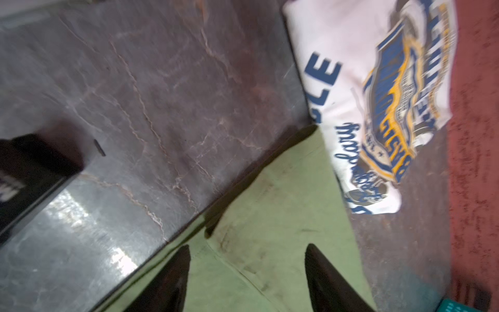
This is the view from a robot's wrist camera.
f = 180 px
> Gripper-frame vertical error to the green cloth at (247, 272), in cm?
9.2 down
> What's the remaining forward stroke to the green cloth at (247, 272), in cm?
4.9
